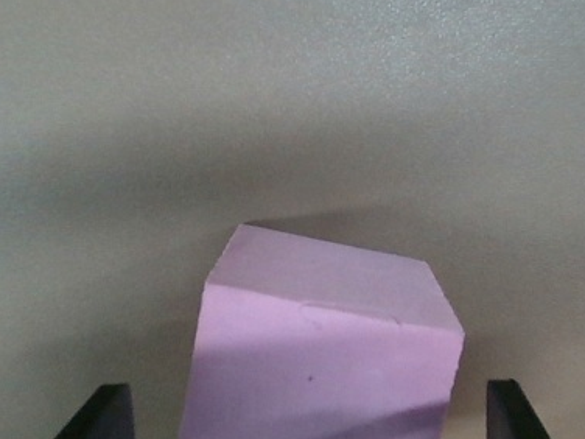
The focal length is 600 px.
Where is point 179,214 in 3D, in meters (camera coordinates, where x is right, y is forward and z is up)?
(-0.036, 0.197, 0.002)

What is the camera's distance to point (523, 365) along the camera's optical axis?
0.658 ft

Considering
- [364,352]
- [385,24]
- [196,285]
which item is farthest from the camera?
[196,285]

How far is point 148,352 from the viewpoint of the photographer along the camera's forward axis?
8.21 inches

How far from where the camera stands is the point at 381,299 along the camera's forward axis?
0.15m

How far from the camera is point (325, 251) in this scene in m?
0.18

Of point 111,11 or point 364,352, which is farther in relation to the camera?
point 111,11

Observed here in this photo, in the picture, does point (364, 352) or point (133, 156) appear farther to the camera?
point (133, 156)

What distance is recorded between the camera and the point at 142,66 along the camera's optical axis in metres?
0.19

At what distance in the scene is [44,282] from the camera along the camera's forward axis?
0.20 meters

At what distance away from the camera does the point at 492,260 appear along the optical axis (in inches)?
7.61

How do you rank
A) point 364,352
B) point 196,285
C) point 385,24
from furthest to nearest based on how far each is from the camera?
1. point 196,285
2. point 385,24
3. point 364,352

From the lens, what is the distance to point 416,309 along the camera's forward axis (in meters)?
0.15

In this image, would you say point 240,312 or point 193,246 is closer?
point 240,312

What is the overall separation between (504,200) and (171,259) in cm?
10.9

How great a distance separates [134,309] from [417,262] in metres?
0.09

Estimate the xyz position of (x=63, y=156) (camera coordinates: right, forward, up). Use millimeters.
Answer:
(-72, 196, 20)

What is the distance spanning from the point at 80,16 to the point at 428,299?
0.13m

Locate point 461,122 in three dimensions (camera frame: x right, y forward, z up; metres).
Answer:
(0.053, 0.184, 0.031)

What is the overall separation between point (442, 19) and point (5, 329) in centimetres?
17.3

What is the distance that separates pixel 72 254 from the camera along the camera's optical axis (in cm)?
20.3

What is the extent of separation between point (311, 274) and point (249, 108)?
0.06 meters

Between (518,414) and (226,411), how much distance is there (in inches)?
2.63
